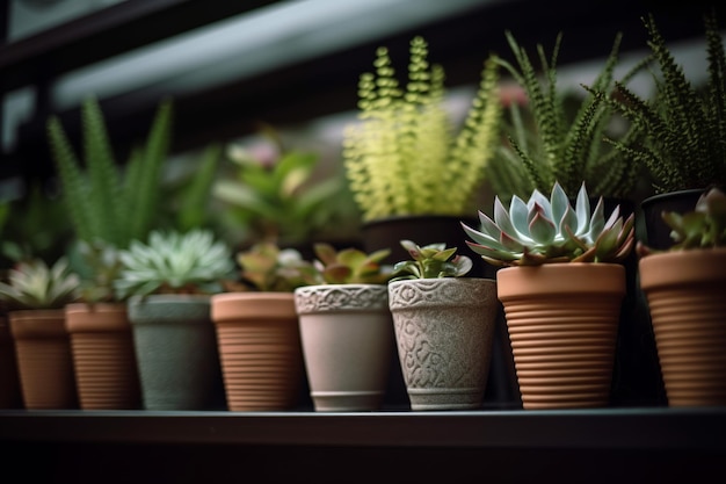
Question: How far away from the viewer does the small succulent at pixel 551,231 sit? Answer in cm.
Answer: Maybe 67.2 cm.

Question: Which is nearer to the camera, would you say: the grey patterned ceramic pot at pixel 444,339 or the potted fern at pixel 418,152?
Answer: The closer one is the grey patterned ceramic pot.

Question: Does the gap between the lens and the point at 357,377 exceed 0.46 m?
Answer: yes

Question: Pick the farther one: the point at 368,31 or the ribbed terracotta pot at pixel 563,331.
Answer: The farther one is the point at 368,31.

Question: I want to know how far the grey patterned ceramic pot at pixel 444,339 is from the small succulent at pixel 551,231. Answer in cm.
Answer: Around 10.1 cm.

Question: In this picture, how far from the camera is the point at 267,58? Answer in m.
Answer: Approximately 1.110 m.

